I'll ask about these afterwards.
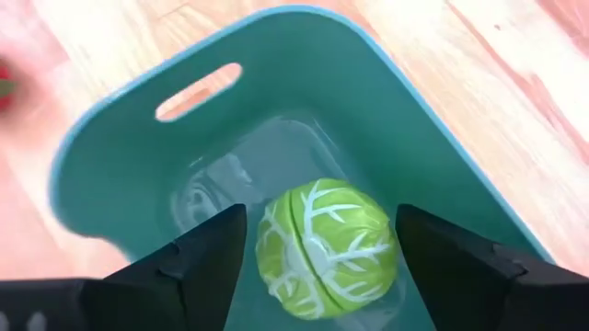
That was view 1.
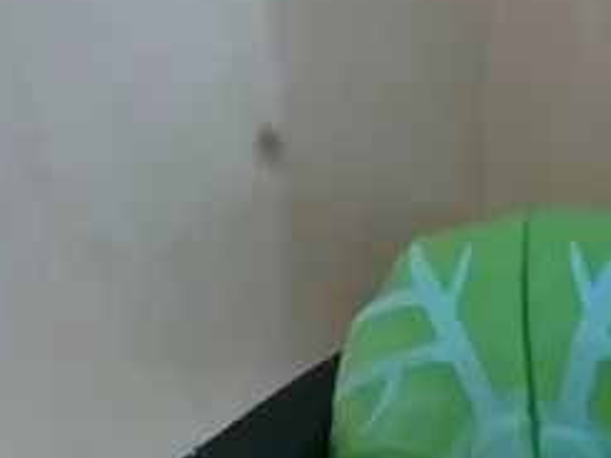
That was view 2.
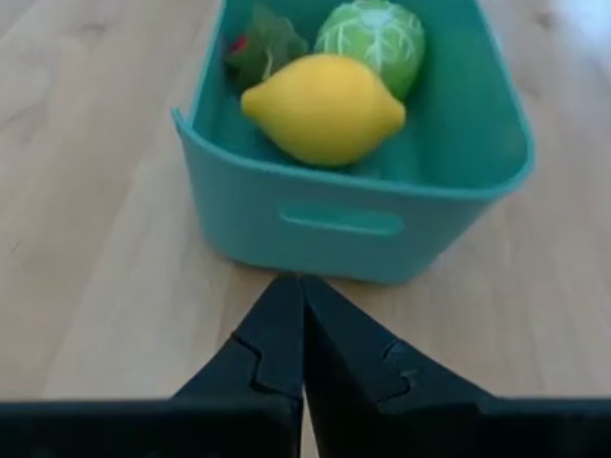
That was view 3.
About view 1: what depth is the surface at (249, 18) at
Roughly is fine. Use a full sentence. Relative to the camera, the surface at (249, 18) sits at a depth of 9 cm.
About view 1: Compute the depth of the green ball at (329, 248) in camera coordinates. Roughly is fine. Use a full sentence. In camera coordinates, the green ball at (329, 248) has a depth of 10 cm.
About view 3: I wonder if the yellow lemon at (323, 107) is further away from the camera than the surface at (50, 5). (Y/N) N.
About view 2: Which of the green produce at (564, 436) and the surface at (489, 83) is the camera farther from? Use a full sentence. Ranking the green produce at (564, 436) and the surface at (489, 83) by depth, the farther comes out as the surface at (489, 83).
